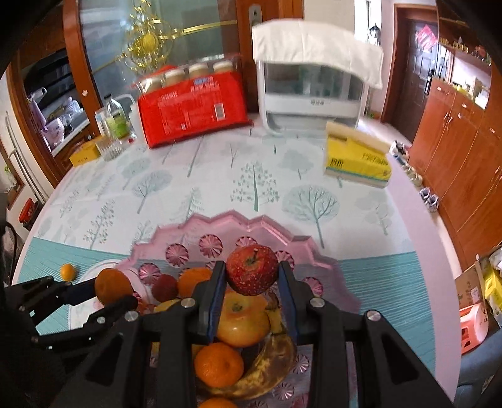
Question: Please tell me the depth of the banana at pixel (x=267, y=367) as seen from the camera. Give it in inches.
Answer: 5in

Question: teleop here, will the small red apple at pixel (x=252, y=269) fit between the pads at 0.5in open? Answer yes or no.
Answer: no

